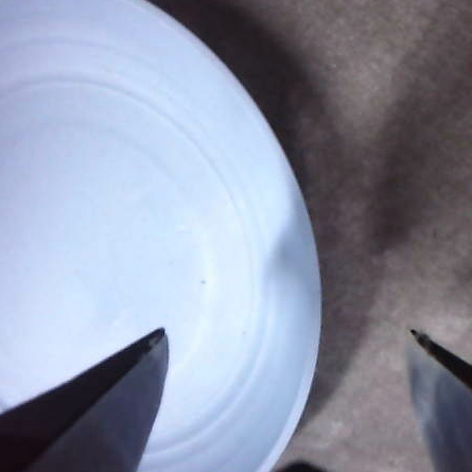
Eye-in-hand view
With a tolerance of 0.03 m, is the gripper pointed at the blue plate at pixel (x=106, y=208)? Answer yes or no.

no

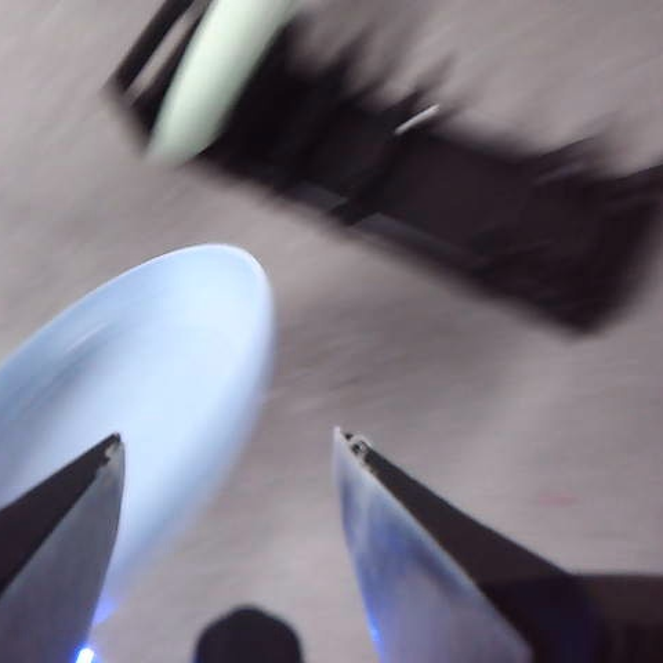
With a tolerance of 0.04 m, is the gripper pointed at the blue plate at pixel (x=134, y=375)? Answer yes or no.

no

